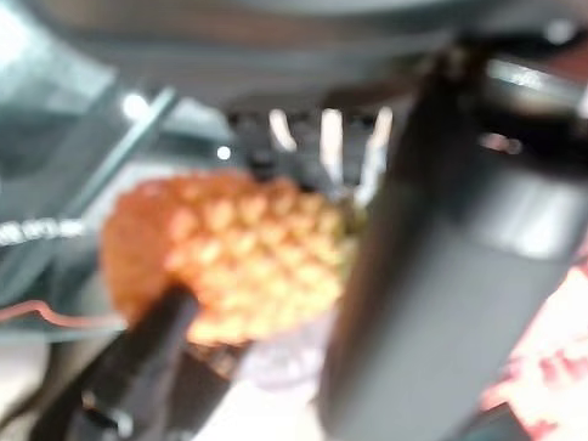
Measured in 3D, the distance from point (129, 85) to point (452, 282) is thirty-seven centimetres.
Measured in 3D, the distance from point (307, 148) to point (448, 341) is nine centimetres.
Measured in 3D, the distance from point (96, 92) to point (141, 64) is thirty-three centimetres.
The photo places point (307, 148) at a depth of fourteen centimetres.
The photo places point (96, 92) at a depth of thirty-five centimetres.
The camera sees point (141, 64) at a depth of seven centimetres.
Between point (129, 85) and point (452, 282), the object deeper in the scene is point (129, 85).
Measured from the camera, the closer of point (188, 334) and point (448, 341) is point (448, 341).
